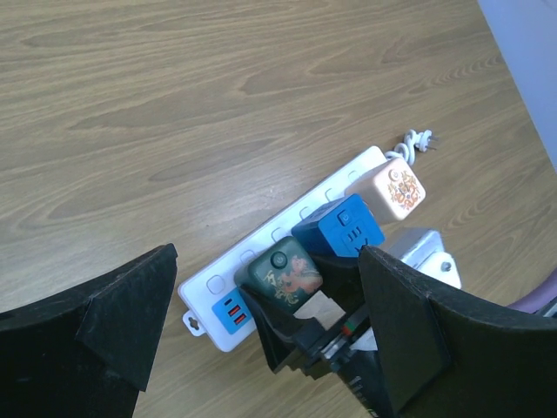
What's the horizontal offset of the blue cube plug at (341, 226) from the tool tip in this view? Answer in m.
right by 0.064 m
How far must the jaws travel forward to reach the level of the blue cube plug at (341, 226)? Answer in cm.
11.3 cm
